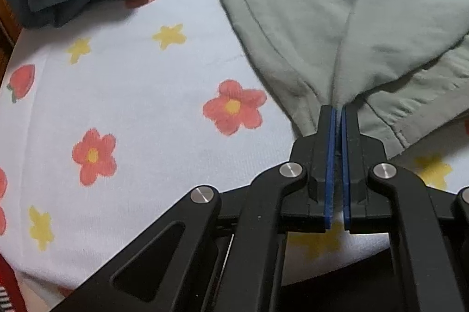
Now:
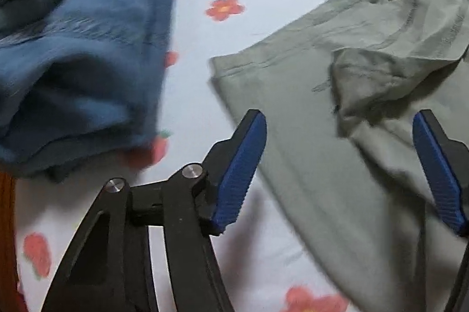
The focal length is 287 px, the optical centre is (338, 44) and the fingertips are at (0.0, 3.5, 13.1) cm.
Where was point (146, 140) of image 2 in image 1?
out of view
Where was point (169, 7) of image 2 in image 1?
out of view
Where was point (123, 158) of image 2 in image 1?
[122, 3]
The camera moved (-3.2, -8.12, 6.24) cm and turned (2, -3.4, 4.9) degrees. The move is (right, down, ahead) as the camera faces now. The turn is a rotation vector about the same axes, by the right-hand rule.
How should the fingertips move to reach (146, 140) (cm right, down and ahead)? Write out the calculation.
Match in image 1: out of view, so can't triangulate
Depth ≈ 12.7 cm
Right of the camera ≈ -10.7 cm
Down from the camera ≈ 5.3 cm
From the fingertips = (right, down, depth) - fingertips = (-10.7, 5.3, 12.7) - (0.0, 3.5, 13.1) = (-10.7, 1.8, -0.4) cm
Between the fingers? no
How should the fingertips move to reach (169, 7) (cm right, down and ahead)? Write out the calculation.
Match in image 1: out of view, so can't triangulate
Depth ≈ 20.6 cm
Right of the camera ≈ -14.0 cm
Down from the camera ≈ -3.1 cm
From the fingertips = (right, down, depth) - fingertips = (-14.0, -3.1, 20.6) - (0.0, 3.5, 13.1) = (-14.0, -6.6, 7.5) cm
Between the fingers? no
